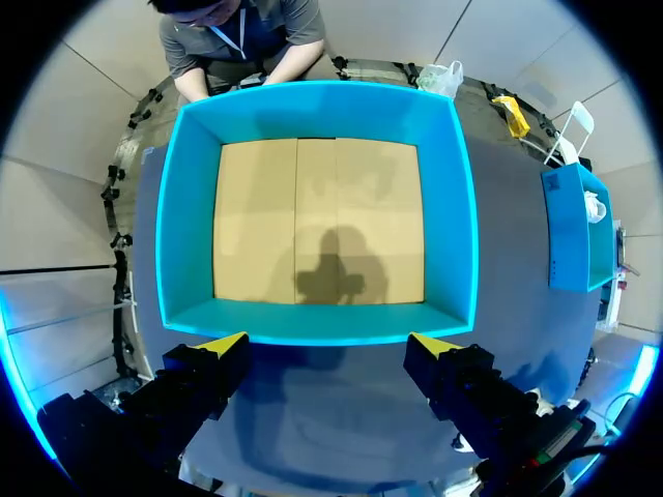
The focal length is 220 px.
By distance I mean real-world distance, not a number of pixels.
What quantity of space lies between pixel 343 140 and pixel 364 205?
4.75 inches

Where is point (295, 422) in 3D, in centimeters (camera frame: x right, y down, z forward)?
(-6.9, 34.4, 34.3)

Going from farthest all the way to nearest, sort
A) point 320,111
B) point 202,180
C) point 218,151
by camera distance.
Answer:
1. point 218,151
2. point 202,180
3. point 320,111

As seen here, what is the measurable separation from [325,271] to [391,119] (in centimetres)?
25.5

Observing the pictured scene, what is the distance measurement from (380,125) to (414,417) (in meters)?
0.56

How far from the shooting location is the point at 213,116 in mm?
241

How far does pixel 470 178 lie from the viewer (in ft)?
0.68

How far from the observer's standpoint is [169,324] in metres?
0.20

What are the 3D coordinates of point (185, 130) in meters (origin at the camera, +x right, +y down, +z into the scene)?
(-0.200, -0.171, 0.221)

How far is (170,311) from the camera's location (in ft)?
0.69

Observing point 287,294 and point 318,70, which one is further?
point 318,70

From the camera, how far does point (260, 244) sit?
0.34 metres

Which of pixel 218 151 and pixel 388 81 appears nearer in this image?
pixel 218 151

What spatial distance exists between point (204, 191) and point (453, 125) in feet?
1.22

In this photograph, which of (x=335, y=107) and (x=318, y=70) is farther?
(x=318, y=70)

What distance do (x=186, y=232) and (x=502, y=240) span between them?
1.846 ft

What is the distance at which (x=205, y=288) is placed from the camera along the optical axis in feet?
1.02

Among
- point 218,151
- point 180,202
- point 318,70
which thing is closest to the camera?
point 180,202

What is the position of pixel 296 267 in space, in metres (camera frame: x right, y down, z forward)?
(-0.051, 0.022, 0.339)

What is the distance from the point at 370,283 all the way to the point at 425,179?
19.4cm

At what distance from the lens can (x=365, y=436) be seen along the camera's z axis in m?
0.34

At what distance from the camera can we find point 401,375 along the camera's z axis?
0.34 metres

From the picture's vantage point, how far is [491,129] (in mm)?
1139
